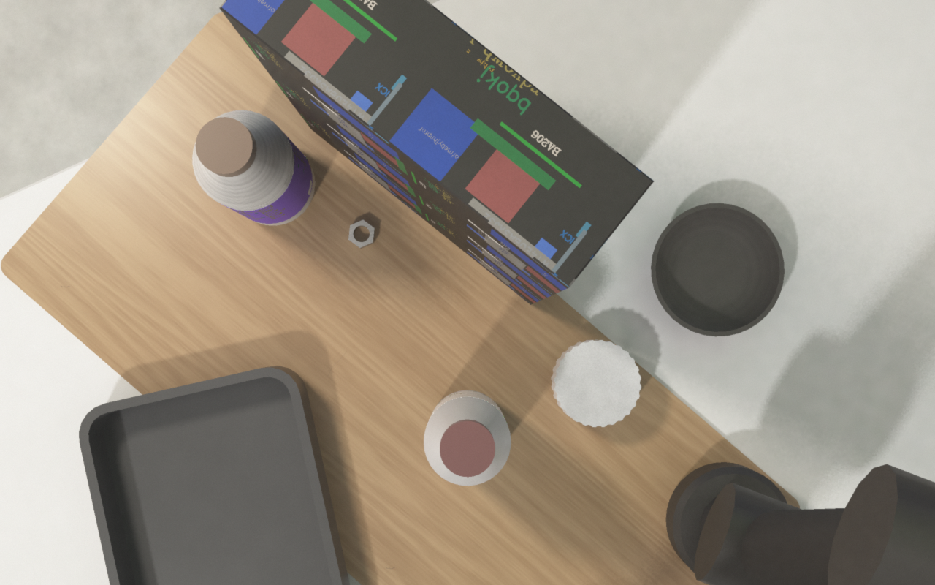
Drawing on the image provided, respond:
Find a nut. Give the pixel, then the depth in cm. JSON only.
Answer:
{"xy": [358, 225], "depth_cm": 80.7}

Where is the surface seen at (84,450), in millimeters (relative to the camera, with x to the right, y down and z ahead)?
(-240, 99, 775)

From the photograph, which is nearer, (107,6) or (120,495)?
(120,495)

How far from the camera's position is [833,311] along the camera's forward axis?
0.817 m

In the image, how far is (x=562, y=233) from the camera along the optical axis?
50.7 cm

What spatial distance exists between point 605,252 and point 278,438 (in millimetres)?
247

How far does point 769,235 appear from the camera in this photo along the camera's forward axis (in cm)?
79.3

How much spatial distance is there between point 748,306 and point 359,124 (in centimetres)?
36.8

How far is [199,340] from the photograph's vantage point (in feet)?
2.667

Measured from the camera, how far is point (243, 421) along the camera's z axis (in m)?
0.808

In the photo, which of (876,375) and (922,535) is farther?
(876,375)

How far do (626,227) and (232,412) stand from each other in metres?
0.285

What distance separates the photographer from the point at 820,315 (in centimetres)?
81.7

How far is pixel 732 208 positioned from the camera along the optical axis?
0.794 meters

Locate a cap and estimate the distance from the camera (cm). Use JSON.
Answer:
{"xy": [596, 382], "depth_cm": 78.4}

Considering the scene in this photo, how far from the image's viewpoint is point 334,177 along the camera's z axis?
81.7 centimetres

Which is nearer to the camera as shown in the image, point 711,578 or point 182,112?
point 711,578

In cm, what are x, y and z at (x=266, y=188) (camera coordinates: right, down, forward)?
(-11.2, -5.8, 69.2)

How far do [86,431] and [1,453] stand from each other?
0.261 ft
